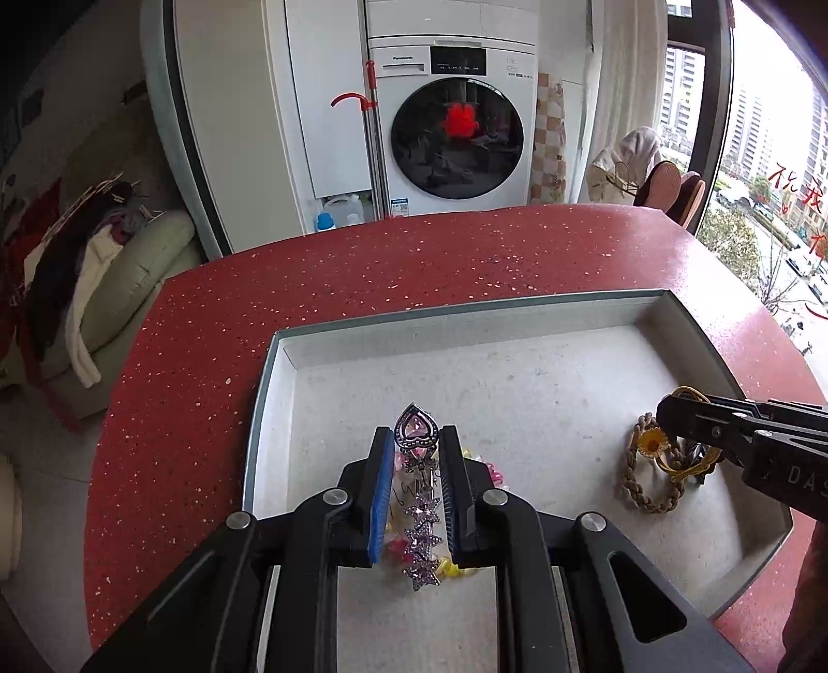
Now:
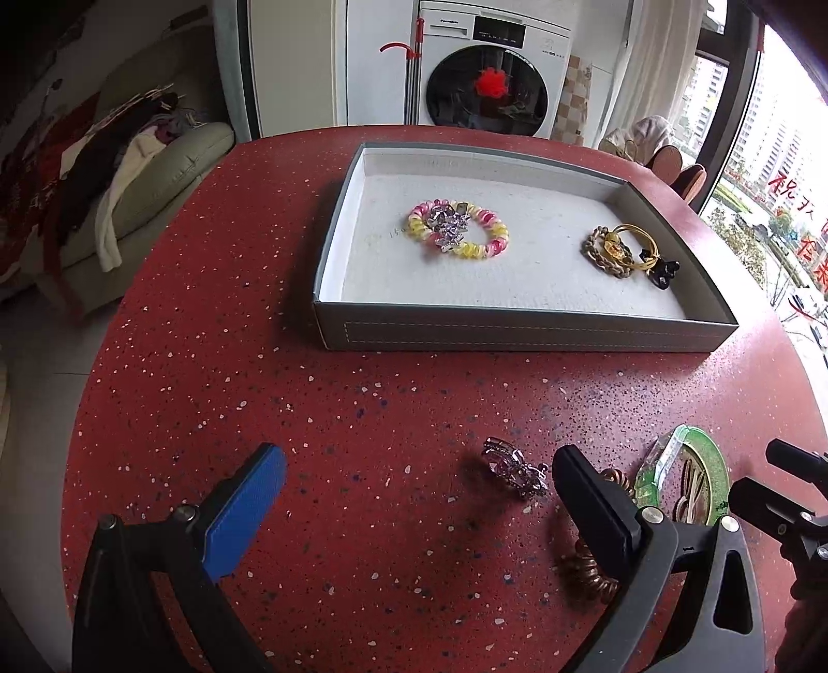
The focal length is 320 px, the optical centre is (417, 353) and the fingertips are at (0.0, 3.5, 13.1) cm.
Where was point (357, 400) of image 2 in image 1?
out of view
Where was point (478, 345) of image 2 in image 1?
out of view
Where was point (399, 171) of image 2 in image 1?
[340, 358]
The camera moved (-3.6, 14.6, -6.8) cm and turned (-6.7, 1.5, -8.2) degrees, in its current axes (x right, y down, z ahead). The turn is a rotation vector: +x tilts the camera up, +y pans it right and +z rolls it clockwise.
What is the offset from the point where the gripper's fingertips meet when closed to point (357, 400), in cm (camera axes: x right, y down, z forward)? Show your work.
Match in image 1: out of view, so can't triangulate
Depth: about 14.4 cm
Right of the camera = (x - centre x) * depth / focal length = (357 - 417) * 14.4 / 320 = -2.7 cm
Down from the camera = (y - centre y) * depth / focal length = (400 - 353) * 14.4 / 320 = 2.1 cm
Offset = (right, down, depth) - fingertips = (-2.7, 2.1, 14.4) - (0.0, 3.5, 13.1) = (-2.7, -1.4, 1.3) cm
Is that point where the fingertips would close? no
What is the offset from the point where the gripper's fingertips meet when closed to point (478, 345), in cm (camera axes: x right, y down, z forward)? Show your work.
Match in image 1: out of view, so can't triangulate
Depth: about 15.5 cm
Right of the camera = (x - centre x) * depth / focal length = (478 - 417) * 15.5 / 320 = 3.0 cm
Down from the camera = (y - centre y) * depth / focal length = (345 - 353) * 15.5 / 320 = -0.4 cm
Offset = (right, down, depth) - fingertips = (3.0, -0.4, 15.5) - (0.0, 3.5, 13.1) = (3.0, -3.9, 2.4) cm
Is that point where the fingertips would close? no
